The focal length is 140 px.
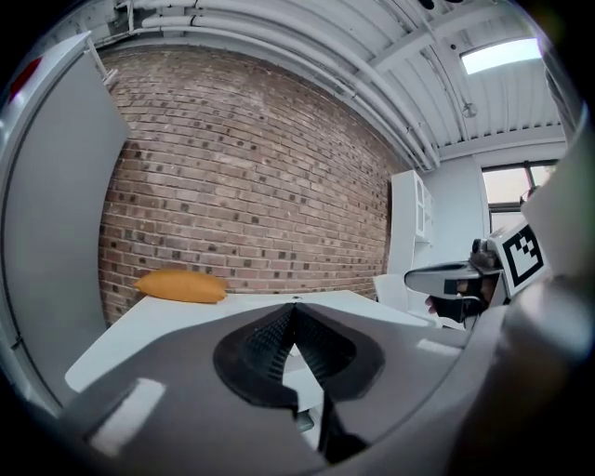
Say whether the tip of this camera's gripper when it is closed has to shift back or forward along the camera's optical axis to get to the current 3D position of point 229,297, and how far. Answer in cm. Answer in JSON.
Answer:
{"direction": "forward", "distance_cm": 52.0}

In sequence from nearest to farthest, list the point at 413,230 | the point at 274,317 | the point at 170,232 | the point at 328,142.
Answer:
the point at 274,317 → the point at 170,232 → the point at 328,142 → the point at 413,230

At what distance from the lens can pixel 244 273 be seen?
0.72 m

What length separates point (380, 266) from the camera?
1346mm

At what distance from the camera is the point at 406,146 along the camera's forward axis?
152.2cm

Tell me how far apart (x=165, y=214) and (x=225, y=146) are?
1.555 ft

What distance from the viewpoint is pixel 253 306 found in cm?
59.1

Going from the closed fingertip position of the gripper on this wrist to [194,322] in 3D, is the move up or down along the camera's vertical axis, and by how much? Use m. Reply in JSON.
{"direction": "down", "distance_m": 0.239}

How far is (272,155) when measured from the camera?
783 millimetres

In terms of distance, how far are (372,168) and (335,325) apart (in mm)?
1635

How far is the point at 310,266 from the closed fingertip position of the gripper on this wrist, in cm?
82.6

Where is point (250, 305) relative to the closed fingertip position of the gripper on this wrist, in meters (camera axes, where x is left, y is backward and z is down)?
(0.215, -0.487, 0.269)

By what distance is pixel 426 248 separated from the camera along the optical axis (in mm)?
1503

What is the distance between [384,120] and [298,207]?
65.87 inches

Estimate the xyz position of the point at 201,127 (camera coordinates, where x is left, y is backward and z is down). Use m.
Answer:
(0.524, -0.579, -0.606)

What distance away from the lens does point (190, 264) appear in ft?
1.94

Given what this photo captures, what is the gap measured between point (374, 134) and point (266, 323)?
2.09 meters

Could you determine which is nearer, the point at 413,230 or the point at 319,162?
the point at 319,162

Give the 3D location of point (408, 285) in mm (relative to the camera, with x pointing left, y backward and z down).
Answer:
(-172, -172, 76)

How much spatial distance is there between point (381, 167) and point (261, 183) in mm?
1435

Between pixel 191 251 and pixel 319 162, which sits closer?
pixel 191 251

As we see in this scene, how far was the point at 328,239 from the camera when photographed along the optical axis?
3.228 feet

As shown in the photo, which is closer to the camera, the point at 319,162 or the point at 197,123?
the point at 197,123

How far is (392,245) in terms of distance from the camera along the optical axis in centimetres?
127.6

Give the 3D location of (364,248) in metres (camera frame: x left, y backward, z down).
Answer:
(-0.632, -1.194, 0.114)

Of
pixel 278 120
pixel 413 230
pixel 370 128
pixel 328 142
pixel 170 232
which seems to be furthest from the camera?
pixel 370 128

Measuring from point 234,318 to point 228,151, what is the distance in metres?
0.85
